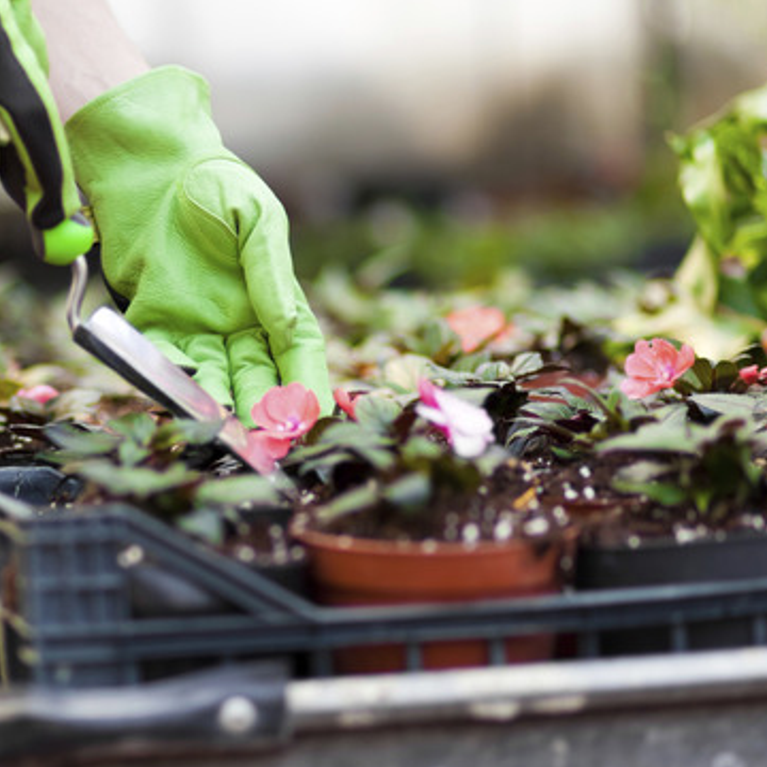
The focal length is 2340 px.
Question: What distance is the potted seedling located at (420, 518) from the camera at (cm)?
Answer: 99.5 centimetres.

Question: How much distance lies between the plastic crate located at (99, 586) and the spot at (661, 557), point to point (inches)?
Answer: 9.3 inches.

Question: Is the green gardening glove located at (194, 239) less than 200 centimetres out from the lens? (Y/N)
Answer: Y.

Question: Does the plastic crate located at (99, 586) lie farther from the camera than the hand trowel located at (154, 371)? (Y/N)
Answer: N.

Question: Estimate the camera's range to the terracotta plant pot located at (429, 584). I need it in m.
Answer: 0.954 metres.

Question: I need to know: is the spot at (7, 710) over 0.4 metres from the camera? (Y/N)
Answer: Y.

